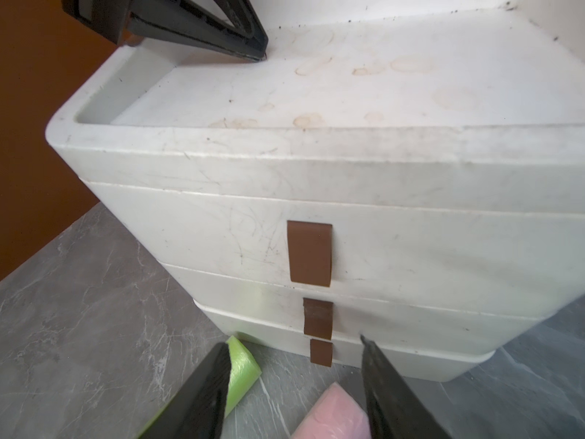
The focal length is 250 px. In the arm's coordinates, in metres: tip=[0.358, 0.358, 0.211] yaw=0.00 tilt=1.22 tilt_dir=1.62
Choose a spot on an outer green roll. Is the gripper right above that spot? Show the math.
Outer green roll: pixel (246, 372)
Going straight down, the gripper lands at: (320, 412)
Gap right in the picture ≈ -0.069 m
Gap up in the picture ≈ 0.030 m
Picture right, in the arm's axes = (cos(yaw), sin(yaw)) = (cos(0.00), sin(0.00)) = (1.000, 0.000)
Picture up, in the arm's axes = (-sin(yaw), cos(yaw)) = (0.000, 1.000)
Move = gap right × picture right + gap up × picture up = -0.069 × (1.000, 0.000) + 0.030 × (0.000, 1.000) = (-0.069, 0.030) m
Target = tip + move = (0.358, 0.358) + (-0.069, 0.030) = (0.289, 0.388) m
Distance to move = √((-0.069)² + 0.030²) = 0.075 m
Lined up (within 0.02 m)? 0.075 ≥ 0.02, so no
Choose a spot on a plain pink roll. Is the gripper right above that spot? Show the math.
Plain pink roll: pixel (336, 419)
Going straight down, the gripper lands at: (320, 412)
Gap right in the picture ≈ 0.013 m
Gap up in the picture ≈ -0.004 m
Picture right, in the arm's axes = (cos(yaw), sin(yaw)) = (cos(0.00), sin(0.00)) = (1.000, 0.000)
Picture up, in the arm's axes = (-sin(yaw), cos(yaw)) = (0.000, 1.000)
Move = gap right × picture right + gap up × picture up = 0.013 × (1.000, 0.000) + (-0.004) × (0.000, 1.000) = (0.013, -0.004) m
Target = tip + move = (0.358, 0.358) + (0.013, -0.004) = (0.371, 0.354) m
Distance to move = √(0.013² + (-0.004)²) = 0.014 m
Lined up (within 0.02 m)? 0.014 < 0.02, so yes
